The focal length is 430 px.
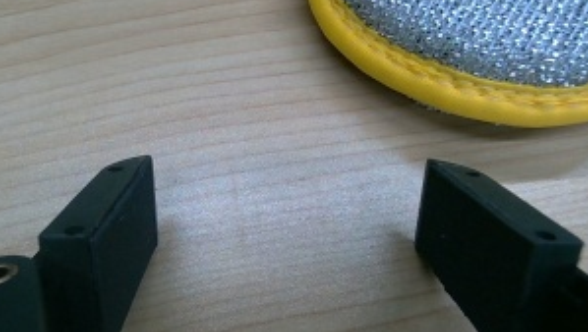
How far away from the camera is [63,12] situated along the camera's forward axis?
141 mm

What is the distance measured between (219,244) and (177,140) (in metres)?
0.034

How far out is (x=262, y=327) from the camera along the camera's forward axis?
9.9 centimetres

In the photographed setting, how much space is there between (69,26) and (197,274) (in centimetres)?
9.7

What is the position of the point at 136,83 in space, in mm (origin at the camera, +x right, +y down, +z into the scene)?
(-49, -26, 129)

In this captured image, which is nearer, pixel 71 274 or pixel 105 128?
pixel 71 274

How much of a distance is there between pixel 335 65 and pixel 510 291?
0.089 m

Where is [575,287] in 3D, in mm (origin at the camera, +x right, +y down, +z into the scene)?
(42, 18, 69)

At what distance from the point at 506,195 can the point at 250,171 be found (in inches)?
2.47

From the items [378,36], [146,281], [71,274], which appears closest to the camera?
[71,274]

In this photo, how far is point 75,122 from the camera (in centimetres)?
12.0

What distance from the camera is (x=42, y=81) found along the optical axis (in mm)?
126

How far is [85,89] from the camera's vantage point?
126mm

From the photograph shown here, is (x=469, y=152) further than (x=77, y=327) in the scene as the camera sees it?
Yes

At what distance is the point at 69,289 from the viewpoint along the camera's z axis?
0.202ft

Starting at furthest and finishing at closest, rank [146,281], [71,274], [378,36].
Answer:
[378,36] > [146,281] > [71,274]

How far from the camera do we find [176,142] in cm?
12.0

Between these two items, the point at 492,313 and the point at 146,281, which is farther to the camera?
the point at 146,281

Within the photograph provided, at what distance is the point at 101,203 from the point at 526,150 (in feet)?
0.385

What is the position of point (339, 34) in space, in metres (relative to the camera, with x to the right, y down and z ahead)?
(0.013, -0.039, 0.127)

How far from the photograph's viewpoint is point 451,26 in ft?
0.387

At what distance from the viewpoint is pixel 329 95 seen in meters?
0.134
